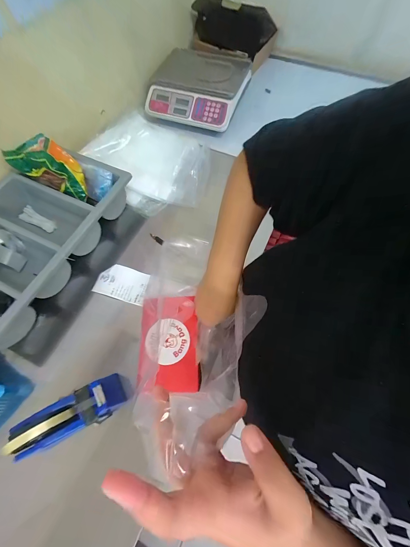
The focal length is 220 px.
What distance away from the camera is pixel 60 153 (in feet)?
1.70

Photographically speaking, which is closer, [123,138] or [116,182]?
[116,182]

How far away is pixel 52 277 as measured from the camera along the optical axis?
19.05 inches

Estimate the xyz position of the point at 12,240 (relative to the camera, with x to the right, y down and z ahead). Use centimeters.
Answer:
(-46.4, -8.0, 52.6)

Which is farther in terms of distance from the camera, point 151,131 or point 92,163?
point 151,131

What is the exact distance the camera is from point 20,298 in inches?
17.31

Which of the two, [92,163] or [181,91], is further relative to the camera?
[181,91]

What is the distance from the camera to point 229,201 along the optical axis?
327mm

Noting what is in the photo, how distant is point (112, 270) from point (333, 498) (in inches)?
20.34

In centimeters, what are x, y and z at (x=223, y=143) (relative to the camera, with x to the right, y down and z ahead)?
(10.0, -70.2, 118.0)

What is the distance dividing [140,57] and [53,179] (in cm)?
70.6

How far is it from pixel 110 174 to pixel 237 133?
86.3 centimetres

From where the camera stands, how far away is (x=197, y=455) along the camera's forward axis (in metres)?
0.17

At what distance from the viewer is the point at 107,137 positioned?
2.149 ft

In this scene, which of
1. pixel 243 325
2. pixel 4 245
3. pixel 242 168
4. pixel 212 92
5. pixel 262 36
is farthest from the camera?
pixel 262 36

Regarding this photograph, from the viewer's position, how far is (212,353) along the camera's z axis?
372mm

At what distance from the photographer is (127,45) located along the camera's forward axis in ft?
2.74

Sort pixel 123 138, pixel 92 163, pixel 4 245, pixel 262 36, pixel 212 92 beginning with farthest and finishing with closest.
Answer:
pixel 262 36
pixel 212 92
pixel 123 138
pixel 92 163
pixel 4 245

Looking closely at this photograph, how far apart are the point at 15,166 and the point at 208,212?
48.5cm

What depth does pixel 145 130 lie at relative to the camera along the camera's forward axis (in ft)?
2.23

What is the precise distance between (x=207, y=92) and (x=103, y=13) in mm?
473

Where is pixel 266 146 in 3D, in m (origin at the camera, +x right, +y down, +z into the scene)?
(0.083, -0.172, 0.295)

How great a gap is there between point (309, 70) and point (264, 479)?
1.34 metres
